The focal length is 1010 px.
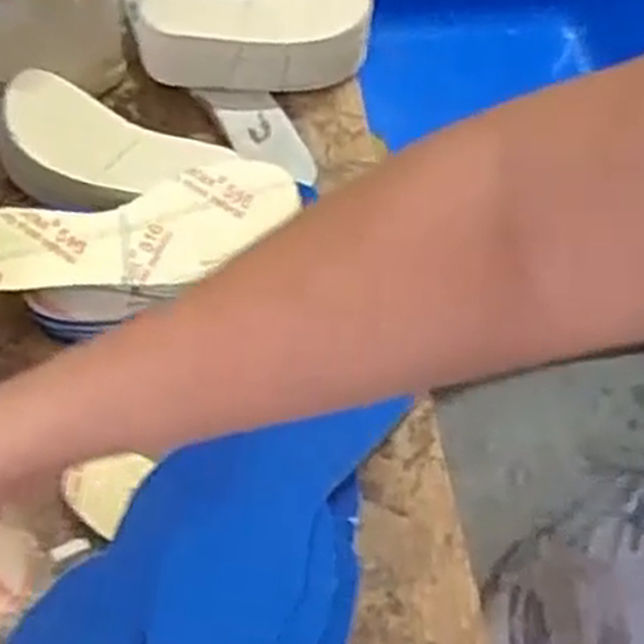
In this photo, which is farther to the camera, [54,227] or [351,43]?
[351,43]

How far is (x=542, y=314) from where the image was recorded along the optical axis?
35.4cm

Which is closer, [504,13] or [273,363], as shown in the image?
[273,363]

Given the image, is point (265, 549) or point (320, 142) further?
point (320, 142)

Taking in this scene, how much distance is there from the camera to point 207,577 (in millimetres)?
610

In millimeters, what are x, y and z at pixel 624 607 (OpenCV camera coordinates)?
(165, 155, 600)

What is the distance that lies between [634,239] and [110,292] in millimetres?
396

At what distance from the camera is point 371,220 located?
35.1 cm

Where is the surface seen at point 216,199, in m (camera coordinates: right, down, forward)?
(-0.068, -0.079, 0.642)

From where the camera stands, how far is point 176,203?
0.64 meters

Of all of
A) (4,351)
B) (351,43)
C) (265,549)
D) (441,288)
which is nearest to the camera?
(441,288)

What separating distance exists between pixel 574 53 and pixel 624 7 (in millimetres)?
111

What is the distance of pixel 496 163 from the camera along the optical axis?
0.34 metres

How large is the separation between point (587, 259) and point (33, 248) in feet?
1.32

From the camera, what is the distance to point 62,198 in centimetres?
70.8

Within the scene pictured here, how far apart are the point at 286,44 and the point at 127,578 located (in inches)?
15.38

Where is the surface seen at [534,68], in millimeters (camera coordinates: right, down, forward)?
(349, -421, 1681)

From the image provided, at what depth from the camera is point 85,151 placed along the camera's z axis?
691 millimetres

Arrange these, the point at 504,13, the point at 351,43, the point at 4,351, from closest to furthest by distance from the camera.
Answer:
the point at 4,351 < the point at 351,43 < the point at 504,13

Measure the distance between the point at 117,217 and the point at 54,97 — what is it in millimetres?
119

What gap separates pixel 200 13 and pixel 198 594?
399 mm

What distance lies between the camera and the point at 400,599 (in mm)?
645

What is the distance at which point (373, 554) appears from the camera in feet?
2.13
